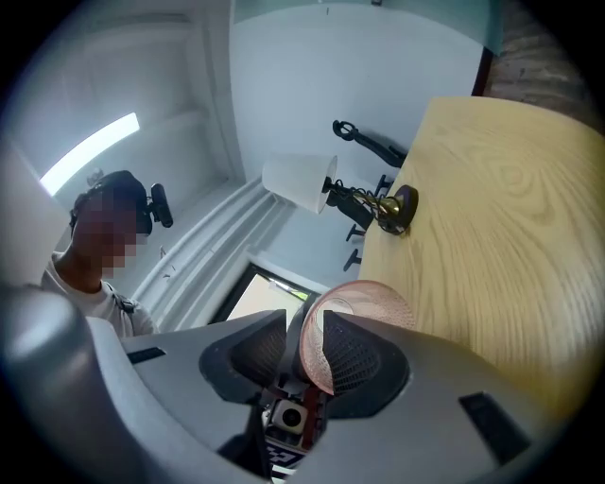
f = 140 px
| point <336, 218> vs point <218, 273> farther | point <336, 218> |
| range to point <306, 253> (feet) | 5.4 |
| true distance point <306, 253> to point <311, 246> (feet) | 0.4 |
